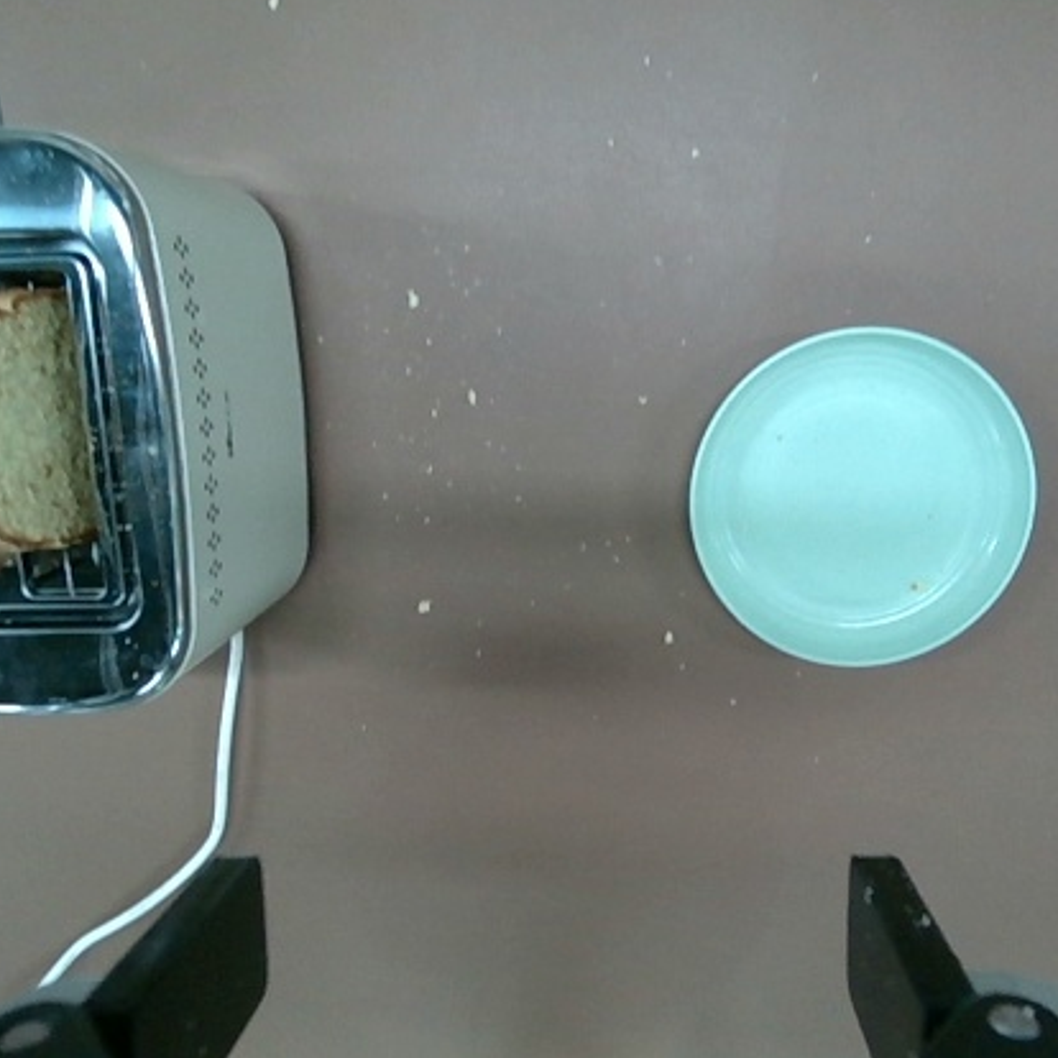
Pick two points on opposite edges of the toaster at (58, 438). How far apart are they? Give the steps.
Physical span ≈ 24.3 cm
Edges: (24, 132), (88, 709)
Apparent span = sqrt((88 - 24)^2 + (709 - 132)^2) = 581 px
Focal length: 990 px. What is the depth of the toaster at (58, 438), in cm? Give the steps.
Depth = focal length * physical span / apparent span = 990 * 24.3 / 581 = 41.4 cm
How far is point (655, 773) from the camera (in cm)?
63.0
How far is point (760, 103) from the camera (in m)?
0.551
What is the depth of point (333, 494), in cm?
59.9
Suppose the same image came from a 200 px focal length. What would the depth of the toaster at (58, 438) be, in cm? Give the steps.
Depth = focal length * physical span / apparent span = 200 * 24.3 / 581 = 8.4 cm
